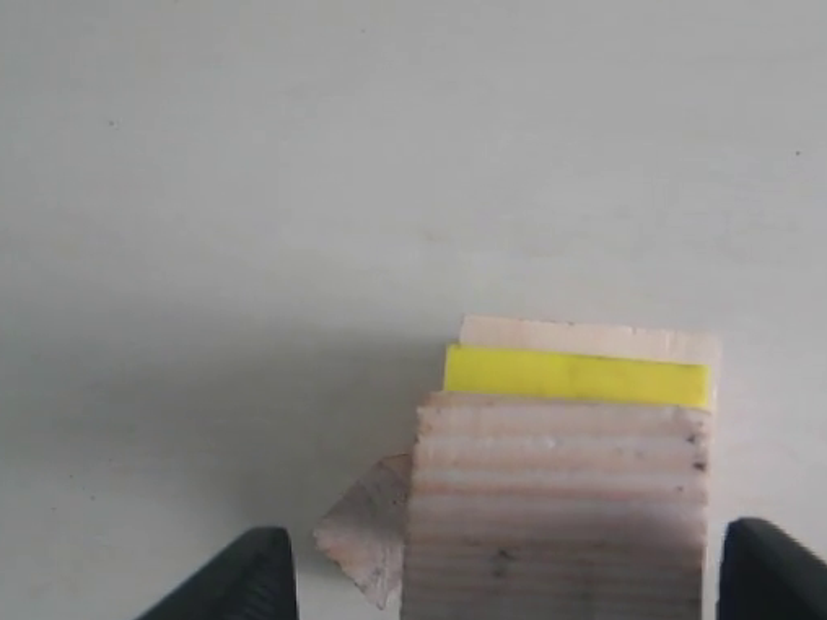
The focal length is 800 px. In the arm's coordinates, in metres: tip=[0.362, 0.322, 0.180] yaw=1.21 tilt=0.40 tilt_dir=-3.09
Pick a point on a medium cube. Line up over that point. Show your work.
Medium cube: at (551, 545)
Spot straight below the gripper: (519, 560)
Offset right in the image ≈ 0.005 m
Offset up in the image ≈ 0.003 m
Image right, in the arm's axes = (cos(yaw), sin(yaw)) = (cos(1.21), sin(1.21)) = (0.353, 0.936)
Image up, in the arm's axes = (-sin(yaw), cos(yaw)) = (-0.936, 0.353)
Move = offset right × image right + offset up × image up = 0.005 × (0.353, 0.936) + 0.003 × (-0.936, 0.353) = (-0.001, 0.006) m
New position = tip + move = (0.362, 0.322) + (-0.001, 0.006) = (0.361, 0.328) m
Distance to move = √((-0.001)² + 0.006²) = 0.006 m
Already lined up (within 0.02 m)? 0.006 < 0.02, so yes
